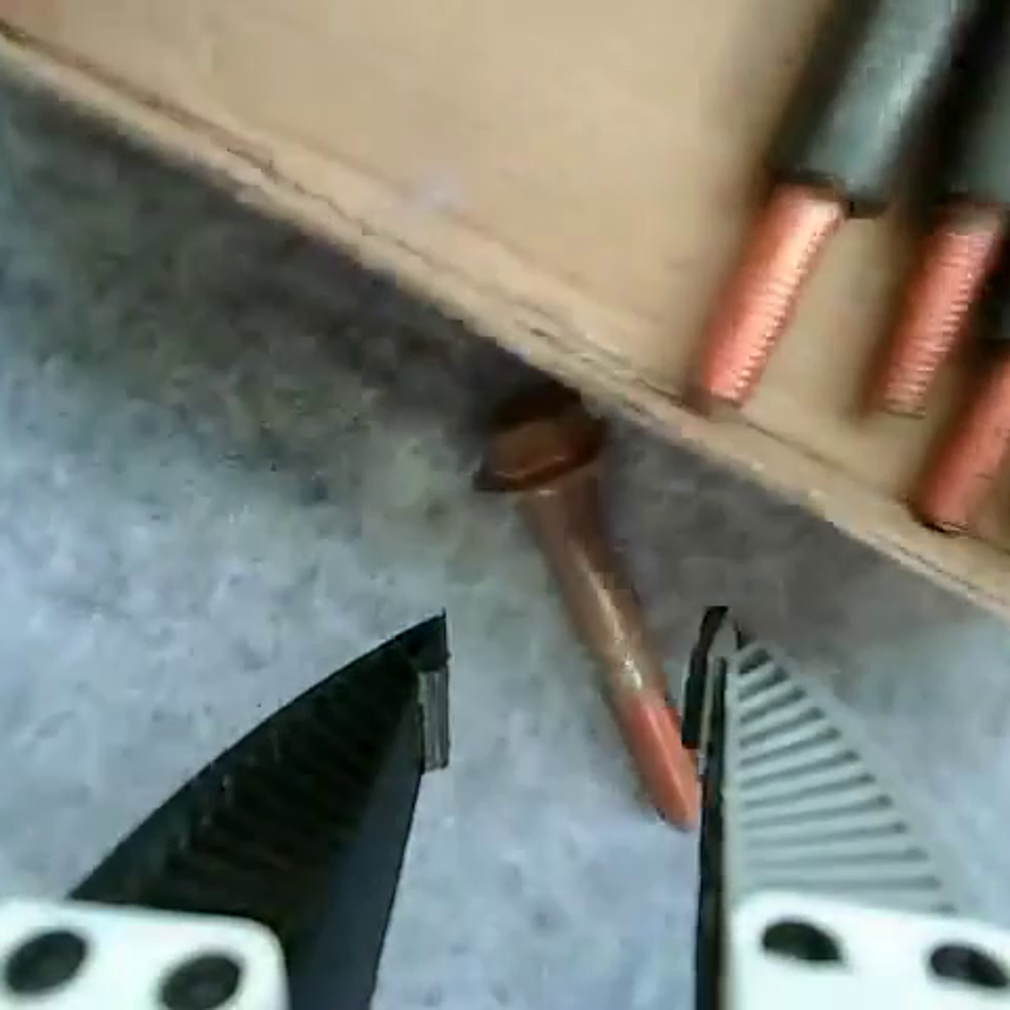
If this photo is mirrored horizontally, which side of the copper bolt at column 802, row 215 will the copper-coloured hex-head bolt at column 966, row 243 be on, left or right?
left

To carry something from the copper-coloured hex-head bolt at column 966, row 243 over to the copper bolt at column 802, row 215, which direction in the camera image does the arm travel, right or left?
left

